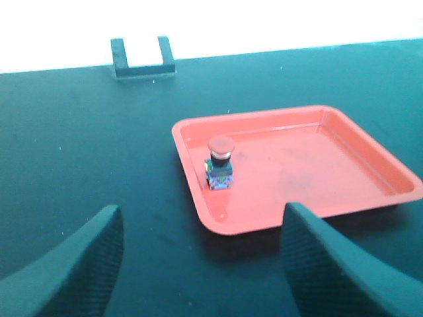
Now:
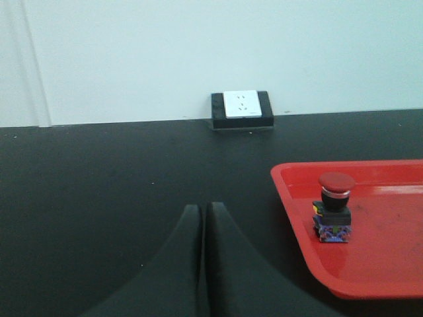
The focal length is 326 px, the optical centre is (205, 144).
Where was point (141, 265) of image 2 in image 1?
[61, 231]
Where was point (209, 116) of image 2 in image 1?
[111, 62]
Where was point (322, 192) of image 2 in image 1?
[211, 154]
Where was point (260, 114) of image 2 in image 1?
[161, 62]
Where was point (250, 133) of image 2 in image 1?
[153, 82]
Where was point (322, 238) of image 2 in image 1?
[211, 187]
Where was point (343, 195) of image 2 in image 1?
[226, 155]
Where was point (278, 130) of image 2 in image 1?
[179, 78]
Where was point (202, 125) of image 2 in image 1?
[104, 74]
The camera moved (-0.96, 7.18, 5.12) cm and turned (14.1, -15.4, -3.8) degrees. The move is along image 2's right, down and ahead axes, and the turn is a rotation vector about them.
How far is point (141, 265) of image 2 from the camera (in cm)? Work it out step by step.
In image 1: (61, 231)
Lens distortion: small
Corrected for the turn = (61, 231) rotated by (-14.1, 15.4, 3.8) degrees = (140, 306)
Disparity in y = 306 - 265 = 41 px
Pixels from centre = 306 - 144 = 162 px
Depth = (focal length * move down - pixels from centre * move ahead) / disparity = (326 * 7.18 - 162 * 5.12) / 41 = (2340.68 - 829.44) / 41 = 1511.24 / 41 = 36.9 cm
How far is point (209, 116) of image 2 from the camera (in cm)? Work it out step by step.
In image 1: (111, 62)
Lens distortion: small
Corrected for the turn = (111, 62) rotated by (-14.1, 15.4, 3.8) degrees = (206, 143)
Disparity in y = 143 - 116 = 27 px
Pixels from centre = 143 - 144 = -1 px
Depth = (focal length * move down - pixels from centre * move ahead) / disparity = (326 * 7.18 - (-1) * 5.12) / 27 = (2340.68 - (-5.12)) / 27 = 2345.8 / 27 = 86.9 cm
